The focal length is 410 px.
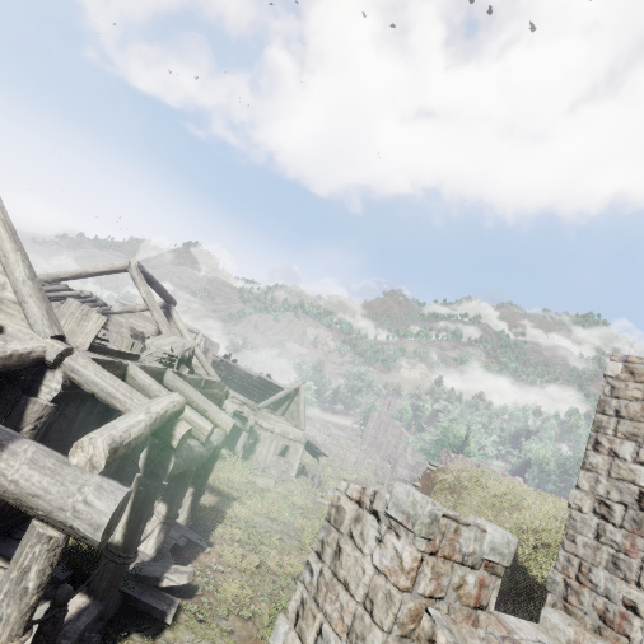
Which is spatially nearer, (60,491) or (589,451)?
(60,491)

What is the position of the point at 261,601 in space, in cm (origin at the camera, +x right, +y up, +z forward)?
(-120, -545, 831)

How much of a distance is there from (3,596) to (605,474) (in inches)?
322

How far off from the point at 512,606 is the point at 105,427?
433 inches

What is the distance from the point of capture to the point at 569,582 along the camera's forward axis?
668cm

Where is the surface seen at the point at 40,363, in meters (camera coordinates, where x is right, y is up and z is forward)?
(-4.59, -0.66, 6.56)

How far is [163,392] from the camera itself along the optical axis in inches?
352

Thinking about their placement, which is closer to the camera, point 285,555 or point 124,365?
point 124,365

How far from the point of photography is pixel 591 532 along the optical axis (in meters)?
6.73

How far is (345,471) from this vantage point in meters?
39.5

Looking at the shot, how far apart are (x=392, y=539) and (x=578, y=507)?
4906 mm

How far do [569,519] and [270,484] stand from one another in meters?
12.3

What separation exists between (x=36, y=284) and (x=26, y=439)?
12.0ft

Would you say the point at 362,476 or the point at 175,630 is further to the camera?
the point at 362,476

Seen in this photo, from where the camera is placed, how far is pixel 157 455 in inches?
265

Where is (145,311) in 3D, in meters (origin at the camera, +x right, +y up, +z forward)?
(-9.20, 0.59, 20.98)

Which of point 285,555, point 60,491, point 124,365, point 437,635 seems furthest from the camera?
point 285,555

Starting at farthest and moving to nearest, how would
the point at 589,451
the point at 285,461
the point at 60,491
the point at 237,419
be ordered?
the point at 285,461 → the point at 237,419 → the point at 589,451 → the point at 60,491

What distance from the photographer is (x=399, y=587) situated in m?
3.58

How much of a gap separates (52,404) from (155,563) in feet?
11.3

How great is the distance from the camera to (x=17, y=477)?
4204mm

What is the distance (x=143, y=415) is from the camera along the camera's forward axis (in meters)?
5.57

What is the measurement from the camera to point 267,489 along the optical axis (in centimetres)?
1670
